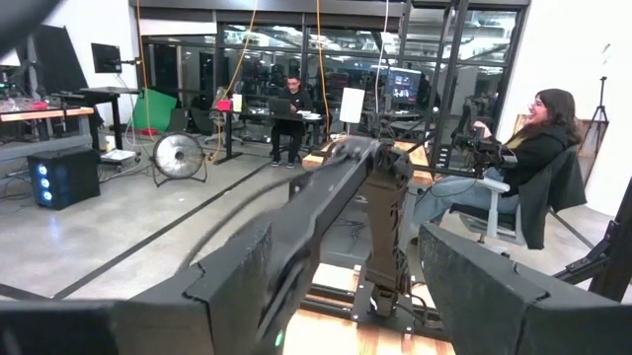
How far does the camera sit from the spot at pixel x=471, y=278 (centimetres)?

approx. 7.6 cm

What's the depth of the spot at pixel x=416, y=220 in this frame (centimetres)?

approx. 207.3 cm

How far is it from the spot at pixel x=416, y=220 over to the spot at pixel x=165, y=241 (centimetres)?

approx. 192.0 cm

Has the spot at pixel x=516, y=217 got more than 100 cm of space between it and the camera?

yes

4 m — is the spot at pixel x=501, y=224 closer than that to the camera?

yes

